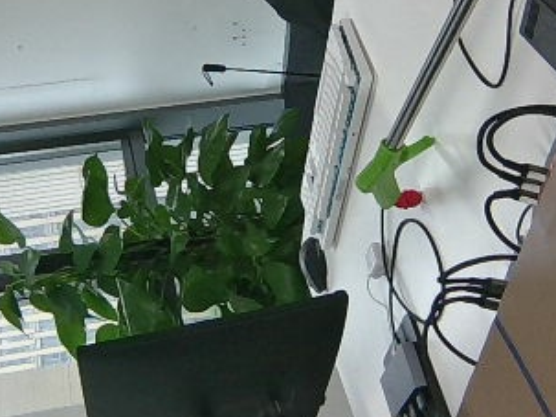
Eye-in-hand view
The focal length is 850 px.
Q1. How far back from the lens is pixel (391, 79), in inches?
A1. The camera is 44.8 in from pixel (391, 79).

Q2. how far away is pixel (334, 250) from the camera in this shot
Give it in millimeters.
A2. 1533 mm from the camera.

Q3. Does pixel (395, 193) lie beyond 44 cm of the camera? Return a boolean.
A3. true

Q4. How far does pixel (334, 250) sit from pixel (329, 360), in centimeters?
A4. Straight line: 45.2 cm.

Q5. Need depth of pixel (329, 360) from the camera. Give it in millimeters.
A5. 1098 mm.

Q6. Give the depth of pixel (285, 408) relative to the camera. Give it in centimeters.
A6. Roughly 116.9 cm from the viewpoint.

